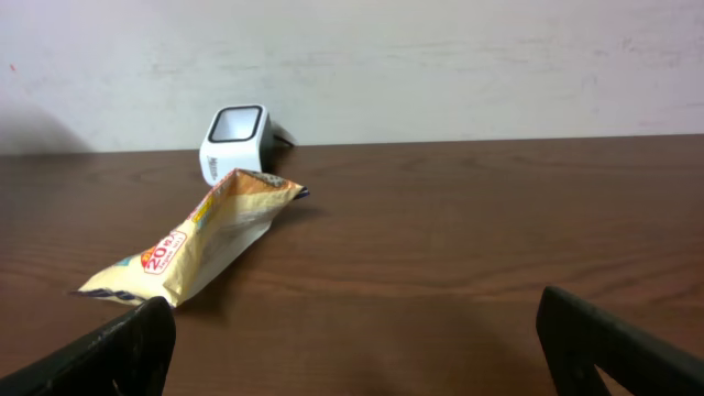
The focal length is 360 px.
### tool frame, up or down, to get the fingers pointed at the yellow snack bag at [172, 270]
down

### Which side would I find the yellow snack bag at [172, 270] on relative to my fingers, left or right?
left

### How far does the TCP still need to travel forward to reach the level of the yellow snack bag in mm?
approximately 156mm

